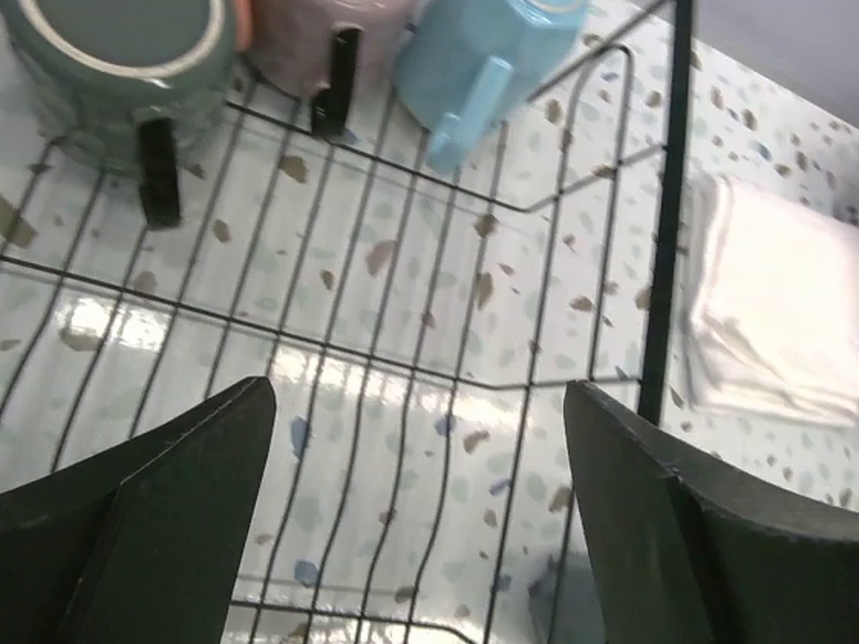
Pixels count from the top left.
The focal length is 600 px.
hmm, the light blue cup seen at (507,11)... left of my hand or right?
Right!

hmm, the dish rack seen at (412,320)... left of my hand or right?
Left!

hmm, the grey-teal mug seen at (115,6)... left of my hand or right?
Left!

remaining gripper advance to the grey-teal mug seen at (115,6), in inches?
It's 6 in.

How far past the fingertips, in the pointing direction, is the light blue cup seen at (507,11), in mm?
I'd say 206 mm.

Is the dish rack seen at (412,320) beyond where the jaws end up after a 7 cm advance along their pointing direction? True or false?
true

